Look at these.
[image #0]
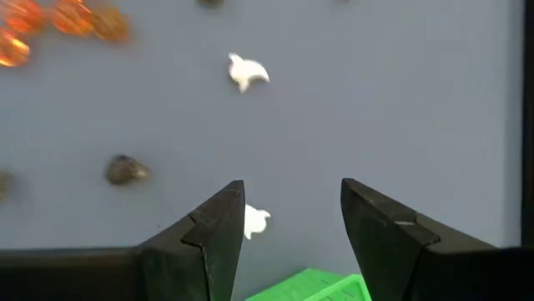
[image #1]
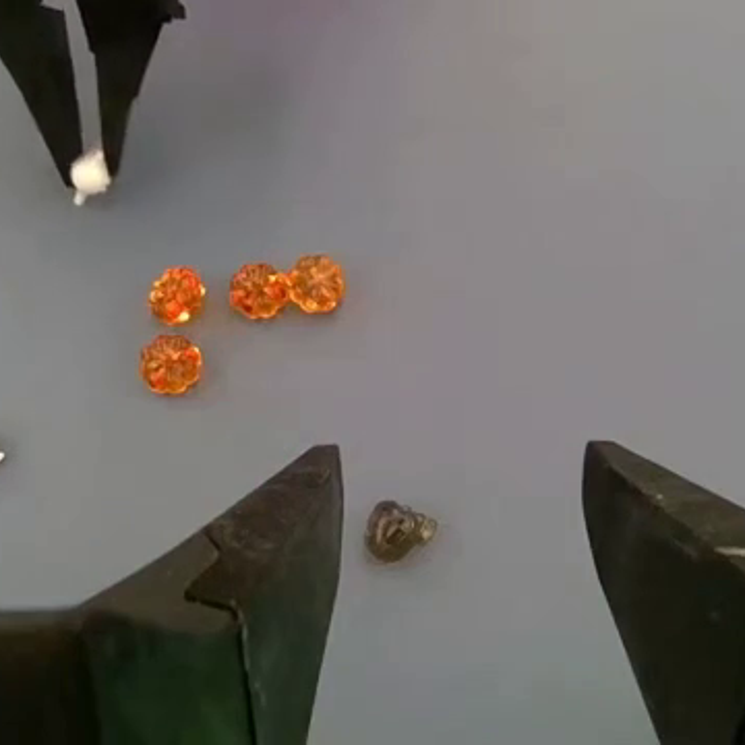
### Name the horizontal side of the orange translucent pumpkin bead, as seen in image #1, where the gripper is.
right

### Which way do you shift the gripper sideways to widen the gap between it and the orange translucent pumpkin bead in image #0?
right

